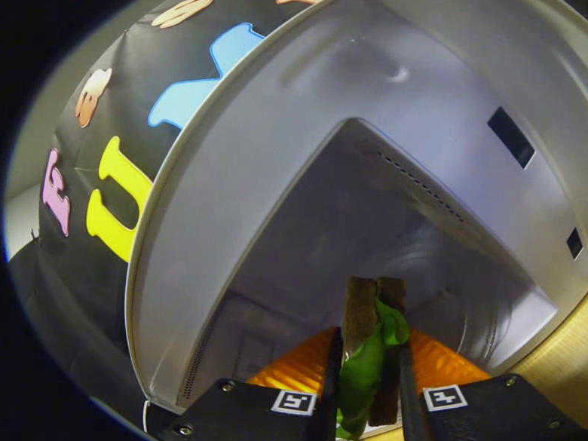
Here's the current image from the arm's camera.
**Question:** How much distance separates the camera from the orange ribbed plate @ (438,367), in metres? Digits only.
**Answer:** 0.068

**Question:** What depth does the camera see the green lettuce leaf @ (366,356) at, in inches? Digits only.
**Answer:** 3.3

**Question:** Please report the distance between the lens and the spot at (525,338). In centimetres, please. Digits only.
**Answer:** 8.2

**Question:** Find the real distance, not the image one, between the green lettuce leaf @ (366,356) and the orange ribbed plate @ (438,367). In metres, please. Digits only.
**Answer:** 0.031

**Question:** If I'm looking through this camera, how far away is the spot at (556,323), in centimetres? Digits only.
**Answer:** 7.3

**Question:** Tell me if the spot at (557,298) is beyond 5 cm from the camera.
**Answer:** Yes.

